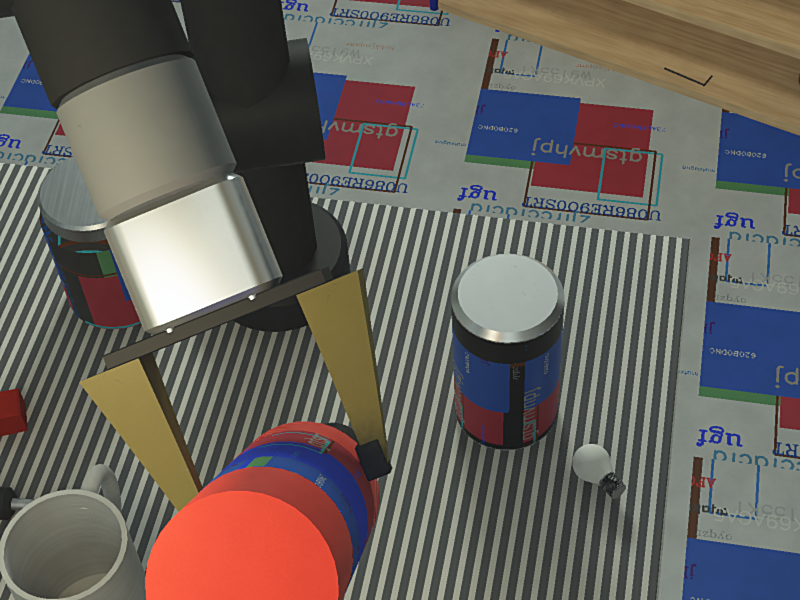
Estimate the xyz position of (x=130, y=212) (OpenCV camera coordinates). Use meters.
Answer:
(-0.101, -0.033, 0.551)

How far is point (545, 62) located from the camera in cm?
233.7

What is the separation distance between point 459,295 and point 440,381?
0.125 metres

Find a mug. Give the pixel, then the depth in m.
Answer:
(73, 546), 0.853 m

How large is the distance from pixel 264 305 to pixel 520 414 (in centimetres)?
37.3

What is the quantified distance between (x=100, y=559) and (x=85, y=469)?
0.083 metres

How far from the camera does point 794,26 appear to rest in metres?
2.126

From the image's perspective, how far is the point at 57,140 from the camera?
89.85 inches

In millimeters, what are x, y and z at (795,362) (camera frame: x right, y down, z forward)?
(527, 83, 1953)

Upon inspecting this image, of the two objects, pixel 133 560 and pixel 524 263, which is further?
pixel 524 263

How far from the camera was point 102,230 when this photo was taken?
92.3 centimetres

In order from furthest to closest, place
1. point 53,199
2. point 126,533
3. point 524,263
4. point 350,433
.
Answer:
1. point 53,199
2. point 524,263
3. point 126,533
4. point 350,433

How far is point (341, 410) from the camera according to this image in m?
0.953

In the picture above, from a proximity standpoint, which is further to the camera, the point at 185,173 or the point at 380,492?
the point at 380,492

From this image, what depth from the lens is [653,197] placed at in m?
2.148

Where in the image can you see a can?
[507,350]

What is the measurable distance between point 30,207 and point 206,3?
13.02 inches

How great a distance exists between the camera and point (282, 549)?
1.468ft

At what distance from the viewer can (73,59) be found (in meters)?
0.531
